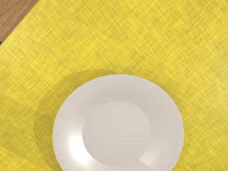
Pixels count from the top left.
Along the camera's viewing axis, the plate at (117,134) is 275 mm out.
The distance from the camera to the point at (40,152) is 274 mm.
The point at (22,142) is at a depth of 270 mm.
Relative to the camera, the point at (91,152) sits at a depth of 276 mm.
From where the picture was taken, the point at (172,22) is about 264 mm away.
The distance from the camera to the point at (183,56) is 271 mm.
